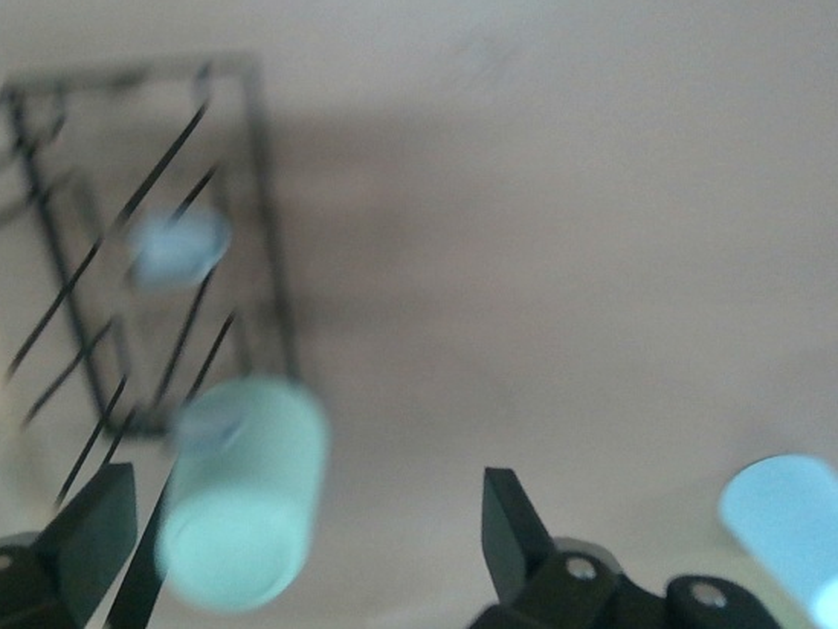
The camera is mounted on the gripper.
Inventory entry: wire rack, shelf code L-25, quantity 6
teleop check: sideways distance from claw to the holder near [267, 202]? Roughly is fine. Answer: Left 4 cm.
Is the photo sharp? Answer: No, it's blurry
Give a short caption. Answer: Pastel cups and a dark wire rack
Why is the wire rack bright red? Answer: The wire rack isn't red; it is black or very dark.
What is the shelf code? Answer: The shelf code is L-25.
